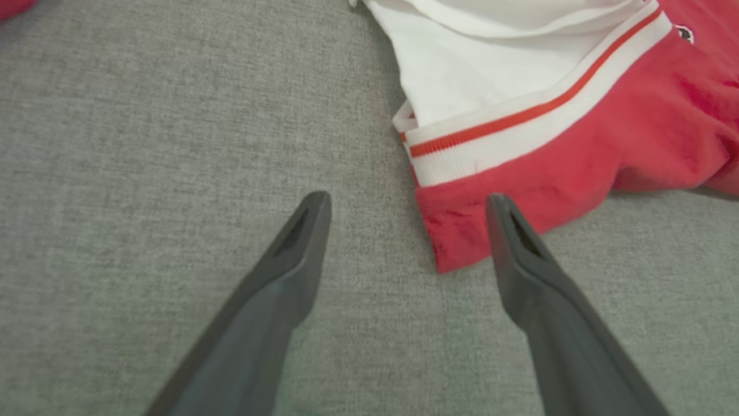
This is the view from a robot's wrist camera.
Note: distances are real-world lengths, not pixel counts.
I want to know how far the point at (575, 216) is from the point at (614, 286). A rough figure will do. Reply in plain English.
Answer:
Straight-line distance, the point at (575, 216) to the point at (614, 286): 3 cm.
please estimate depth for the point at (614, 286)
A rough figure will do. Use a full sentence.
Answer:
Along the camera's viewing axis, the point at (614, 286) is 14 cm out.
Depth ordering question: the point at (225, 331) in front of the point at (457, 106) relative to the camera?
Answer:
yes
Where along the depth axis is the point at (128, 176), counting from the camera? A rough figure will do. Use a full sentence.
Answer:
The point at (128, 176) appears at a camera distance of 11 cm.
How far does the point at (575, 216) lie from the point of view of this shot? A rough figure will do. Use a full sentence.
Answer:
From where the picture was taken, the point at (575, 216) is about 14 cm away.
